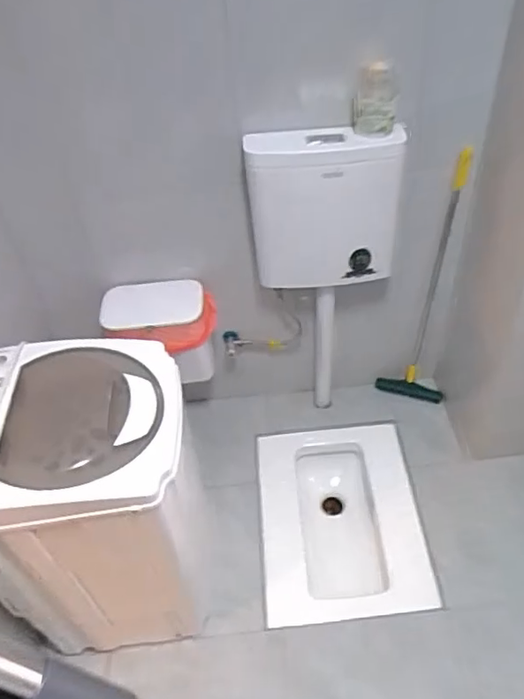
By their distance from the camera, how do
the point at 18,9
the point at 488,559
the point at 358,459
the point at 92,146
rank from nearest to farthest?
the point at 18,9, the point at 488,559, the point at 92,146, the point at 358,459

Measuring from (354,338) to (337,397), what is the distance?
0.850 ft

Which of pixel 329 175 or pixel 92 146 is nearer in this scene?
pixel 329 175

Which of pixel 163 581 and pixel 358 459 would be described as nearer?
pixel 163 581

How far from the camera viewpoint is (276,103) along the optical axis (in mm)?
1311

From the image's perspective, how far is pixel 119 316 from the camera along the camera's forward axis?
145.8 cm

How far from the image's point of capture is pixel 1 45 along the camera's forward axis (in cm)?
127.2

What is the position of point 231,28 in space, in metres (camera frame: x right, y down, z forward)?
(-0.055, -0.611, 1.071)

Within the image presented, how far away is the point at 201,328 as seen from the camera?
4.697 ft

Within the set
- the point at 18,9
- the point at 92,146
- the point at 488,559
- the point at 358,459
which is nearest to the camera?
the point at 18,9

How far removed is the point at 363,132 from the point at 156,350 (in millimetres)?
657

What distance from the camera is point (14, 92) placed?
1.410m

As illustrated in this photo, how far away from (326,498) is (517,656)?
0.660 meters

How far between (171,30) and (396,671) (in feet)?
4.695

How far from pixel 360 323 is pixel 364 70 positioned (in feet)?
2.166

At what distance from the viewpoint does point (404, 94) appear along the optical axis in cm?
127.9

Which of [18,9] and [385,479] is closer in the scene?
[18,9]

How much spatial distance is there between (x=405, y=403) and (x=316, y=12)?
1112 millimetres

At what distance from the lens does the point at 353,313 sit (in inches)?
59.85

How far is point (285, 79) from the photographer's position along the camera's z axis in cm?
122.3

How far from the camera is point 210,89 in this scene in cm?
130.2

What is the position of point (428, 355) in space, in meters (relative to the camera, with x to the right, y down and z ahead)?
(0.512, 0.019, 1.692)

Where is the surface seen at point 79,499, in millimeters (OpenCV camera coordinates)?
(-273, 227, 882)
